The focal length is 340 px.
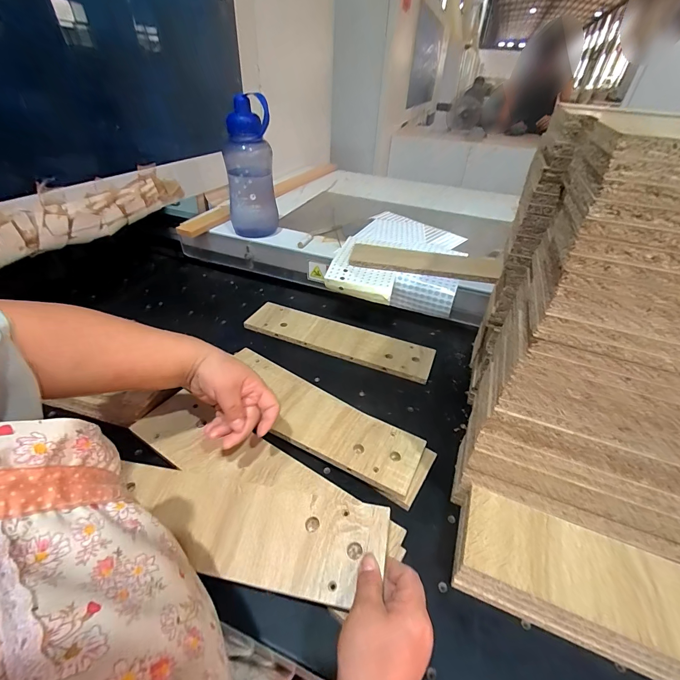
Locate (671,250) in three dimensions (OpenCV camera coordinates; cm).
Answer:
(22.1, -6.0, 22.8)

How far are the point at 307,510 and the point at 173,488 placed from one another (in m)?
0.161

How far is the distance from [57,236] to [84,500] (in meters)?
0.572

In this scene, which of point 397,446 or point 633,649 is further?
point 397,446

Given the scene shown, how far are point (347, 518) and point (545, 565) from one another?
0.201 metres

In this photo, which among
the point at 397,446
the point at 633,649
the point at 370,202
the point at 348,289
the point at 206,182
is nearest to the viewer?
the point at 633,649

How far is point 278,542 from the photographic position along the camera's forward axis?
1.134 ft

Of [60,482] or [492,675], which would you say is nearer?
[60,482]

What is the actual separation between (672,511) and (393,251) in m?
0.596

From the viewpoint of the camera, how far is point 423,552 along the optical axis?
1.285ft

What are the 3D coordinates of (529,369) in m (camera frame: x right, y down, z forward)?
(0.169, 0.026, 0.304)

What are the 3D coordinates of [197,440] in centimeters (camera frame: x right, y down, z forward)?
(-19.0, 13.4, 45.7)

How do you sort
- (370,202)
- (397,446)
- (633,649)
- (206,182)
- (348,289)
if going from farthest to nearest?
(370,202), (206,182), (348,289), (397,446), (633,649)

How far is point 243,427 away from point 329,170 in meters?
1.207

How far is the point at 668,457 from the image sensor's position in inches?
11.67

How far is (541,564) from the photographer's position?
1.121 feet

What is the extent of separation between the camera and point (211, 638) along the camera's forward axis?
0.741 ft

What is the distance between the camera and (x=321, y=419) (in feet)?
1.630

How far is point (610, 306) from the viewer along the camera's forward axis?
0.840ft

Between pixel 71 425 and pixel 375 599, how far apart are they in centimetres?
26.3

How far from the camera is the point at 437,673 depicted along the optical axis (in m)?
0.312

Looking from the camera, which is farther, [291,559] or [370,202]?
[370,202]

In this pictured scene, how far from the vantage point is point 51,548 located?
0.641ft
